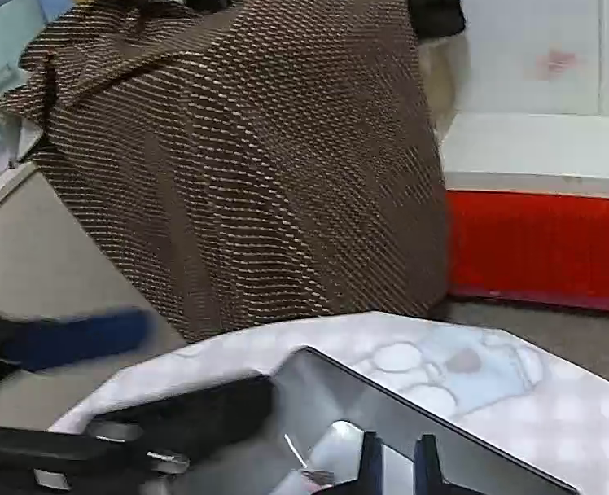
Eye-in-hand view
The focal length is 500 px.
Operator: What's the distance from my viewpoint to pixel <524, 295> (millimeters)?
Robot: Approximately 1072mm.
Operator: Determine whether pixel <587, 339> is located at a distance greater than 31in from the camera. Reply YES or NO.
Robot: YES.
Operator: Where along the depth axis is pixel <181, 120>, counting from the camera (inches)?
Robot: Approximately 23.6in.
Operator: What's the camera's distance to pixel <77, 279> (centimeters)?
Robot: Approximately 88.7cm.
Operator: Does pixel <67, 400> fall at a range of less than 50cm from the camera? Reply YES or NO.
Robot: NO.
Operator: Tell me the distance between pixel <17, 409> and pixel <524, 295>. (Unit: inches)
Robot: Approximately 42.7in.
